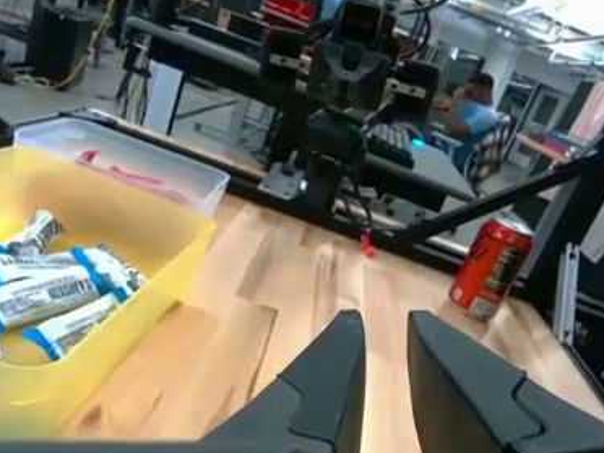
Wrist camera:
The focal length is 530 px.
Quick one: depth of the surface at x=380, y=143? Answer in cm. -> approximately 108.3 centimeters
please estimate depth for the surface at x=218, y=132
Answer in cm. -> approximately 424.5 centimeters
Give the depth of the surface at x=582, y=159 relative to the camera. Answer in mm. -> approximately 695 millimeters
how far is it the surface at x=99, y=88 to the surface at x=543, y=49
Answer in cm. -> approximately 362.1 centimeters
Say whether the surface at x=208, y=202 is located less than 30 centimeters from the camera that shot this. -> no
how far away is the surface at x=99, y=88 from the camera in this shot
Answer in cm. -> approximately 453.0 centimeters
